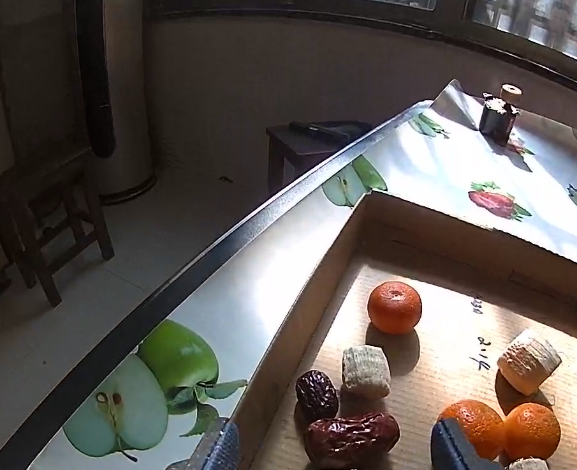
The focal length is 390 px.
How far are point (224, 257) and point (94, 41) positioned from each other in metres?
1.584

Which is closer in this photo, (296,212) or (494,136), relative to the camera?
(296,212)

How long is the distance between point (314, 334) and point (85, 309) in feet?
4.104

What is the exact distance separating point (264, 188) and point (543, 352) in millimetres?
1670

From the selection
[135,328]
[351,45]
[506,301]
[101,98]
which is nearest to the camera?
[135,328]

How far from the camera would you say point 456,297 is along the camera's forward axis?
0.253m

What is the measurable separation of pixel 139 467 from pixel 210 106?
1.747 meters

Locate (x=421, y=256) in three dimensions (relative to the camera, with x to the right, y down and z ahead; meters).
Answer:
(0.100, 0.014, 0.287)

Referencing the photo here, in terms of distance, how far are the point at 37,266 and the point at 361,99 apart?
128.2cm

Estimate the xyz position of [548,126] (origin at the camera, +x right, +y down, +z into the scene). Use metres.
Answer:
(0.448, -0.221, 0.574)

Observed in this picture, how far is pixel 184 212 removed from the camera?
170.7 centimetres

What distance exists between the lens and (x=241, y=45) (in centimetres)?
150.6

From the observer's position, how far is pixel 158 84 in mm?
1801

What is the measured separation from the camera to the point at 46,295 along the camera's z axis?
3.986 ft

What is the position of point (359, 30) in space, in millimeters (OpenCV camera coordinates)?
(222, -744, 1254)

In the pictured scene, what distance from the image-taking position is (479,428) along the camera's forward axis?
0.473 ft

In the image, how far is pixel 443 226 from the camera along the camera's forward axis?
0.281 meters

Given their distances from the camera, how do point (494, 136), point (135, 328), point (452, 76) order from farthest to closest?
point (452, 76) → point (494, 136) → point (135, 328)

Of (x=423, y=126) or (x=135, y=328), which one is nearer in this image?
(x=135, y=328)

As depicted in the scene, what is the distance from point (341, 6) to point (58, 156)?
120.2cm

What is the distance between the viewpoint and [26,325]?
1.158m

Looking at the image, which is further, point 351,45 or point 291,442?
point 351,45

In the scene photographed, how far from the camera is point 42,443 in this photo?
14.2 centimetres
